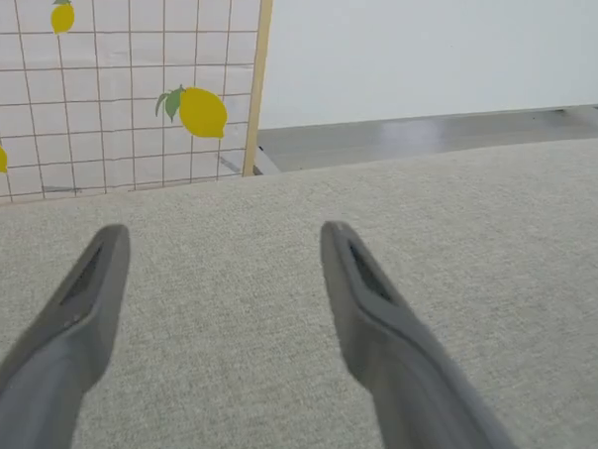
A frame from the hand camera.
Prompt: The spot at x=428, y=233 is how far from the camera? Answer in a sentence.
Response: That's 26.7 cm.

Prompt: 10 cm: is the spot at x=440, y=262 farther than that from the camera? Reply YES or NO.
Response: YES

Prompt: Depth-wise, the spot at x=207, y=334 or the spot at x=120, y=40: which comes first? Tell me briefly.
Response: Should be the spot at x=207, y=334.

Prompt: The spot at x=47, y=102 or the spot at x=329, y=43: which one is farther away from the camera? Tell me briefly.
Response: The spot at x=329, y=43, I'd say.

